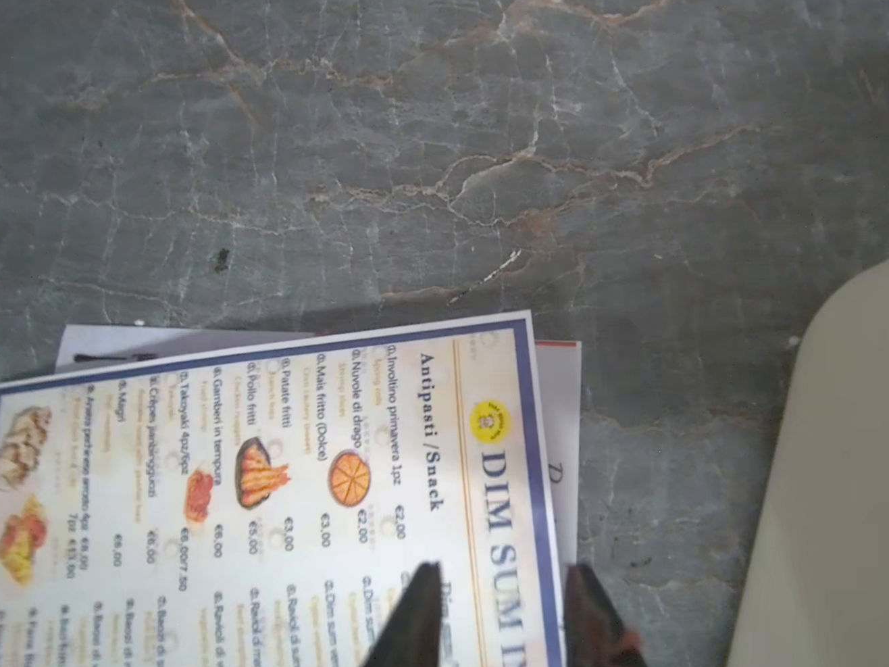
the DIM SUM INN menu at (219, 505) distance along gripper axis (m): 0.055
the DIM SUM INN menu at (219, 505) L-R distance from jaws (m): 0.105 to the left
